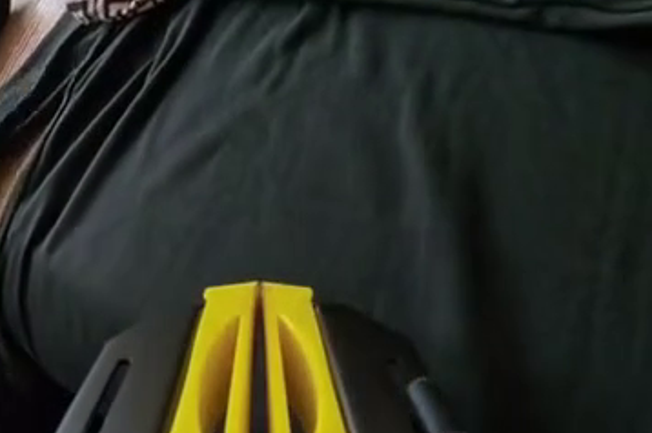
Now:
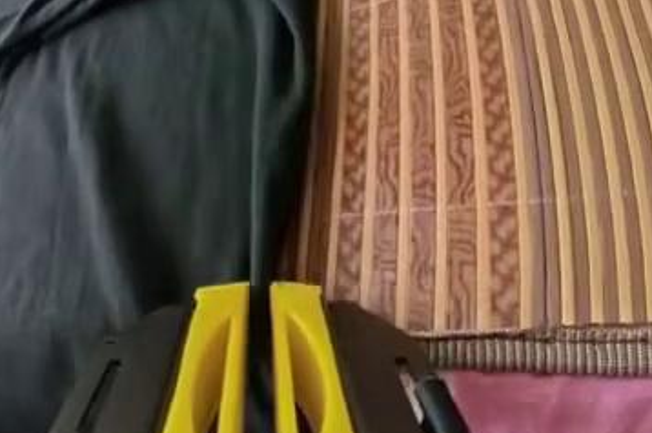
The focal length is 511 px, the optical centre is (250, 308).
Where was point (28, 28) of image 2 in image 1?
out of view
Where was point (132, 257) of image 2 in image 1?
[489, 397]
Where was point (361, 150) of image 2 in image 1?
out of view
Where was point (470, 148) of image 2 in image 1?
out of view
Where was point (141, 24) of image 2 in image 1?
[528, 67]
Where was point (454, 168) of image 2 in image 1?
out of view
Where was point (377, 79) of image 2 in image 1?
out of view
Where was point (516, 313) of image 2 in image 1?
out of view
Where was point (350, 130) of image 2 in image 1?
out of view
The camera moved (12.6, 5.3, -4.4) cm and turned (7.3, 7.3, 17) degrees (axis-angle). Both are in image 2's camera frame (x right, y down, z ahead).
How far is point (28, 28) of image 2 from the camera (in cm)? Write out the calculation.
In image 1: out of view, so can't triangulate
Depth by eye ≈ 30.9 cm
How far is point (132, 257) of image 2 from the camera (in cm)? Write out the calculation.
In image 1: (489, 397)
Lens distortion: too large to triangulate
Depth by eye ≈ 22.3 cm
